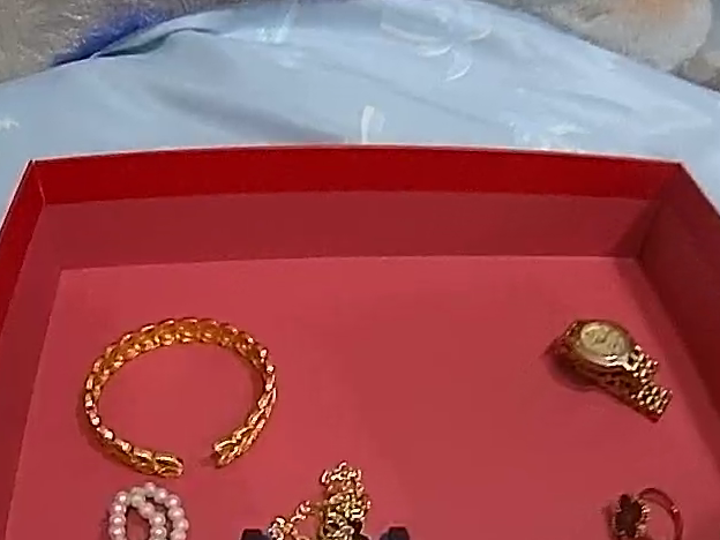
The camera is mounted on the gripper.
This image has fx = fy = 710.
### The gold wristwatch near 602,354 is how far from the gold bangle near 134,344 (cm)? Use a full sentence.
The distance from the gold bangle near 134,344 to the gold wristwatch near 602,354 is 15.3 cm.

